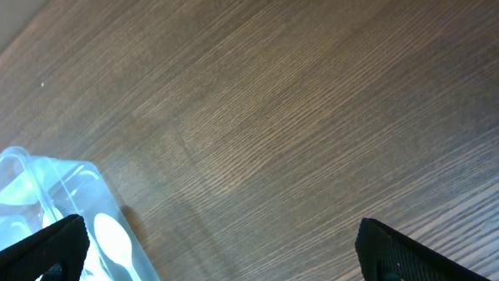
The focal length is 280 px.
Operator: how much further forward from the jaw tips to the white spoon seen at (112, 236)
A: 296mm B: 1031mm C: 158mm D: 552mm
Robot: C
Operator: how much do we shift the wrist sideways to center the fingers on the white spoon seen at (112, 236)
A: right 122mm B: left 122mm
Robot: B
